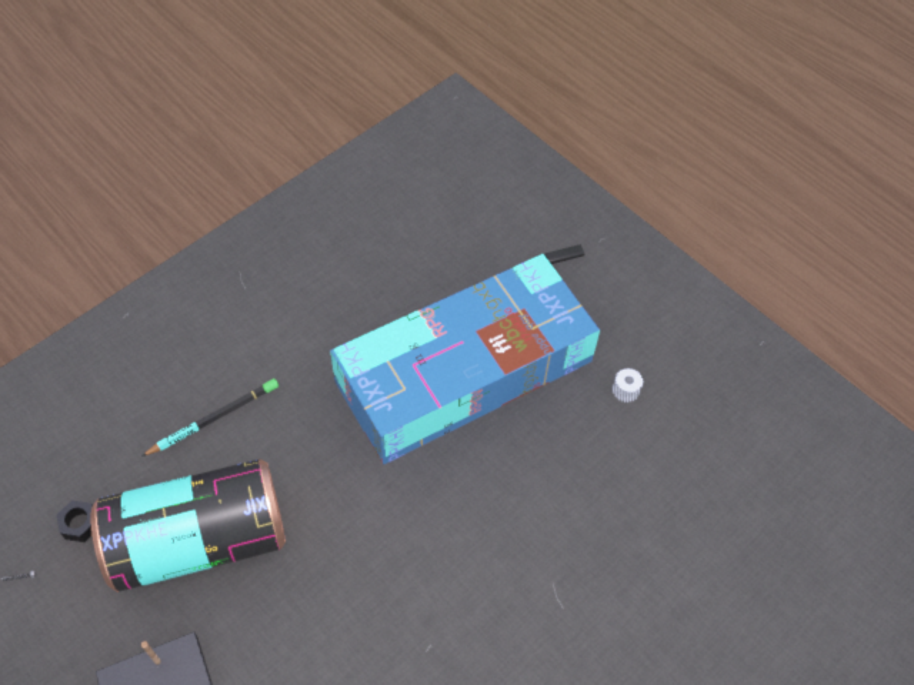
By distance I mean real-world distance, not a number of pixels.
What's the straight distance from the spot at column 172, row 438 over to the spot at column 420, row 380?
Around 19.6 cm.

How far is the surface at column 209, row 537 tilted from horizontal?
Around 45°.

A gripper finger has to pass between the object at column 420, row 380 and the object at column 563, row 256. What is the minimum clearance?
Around 2.2 cm.

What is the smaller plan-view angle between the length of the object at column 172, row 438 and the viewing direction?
Around 53°.

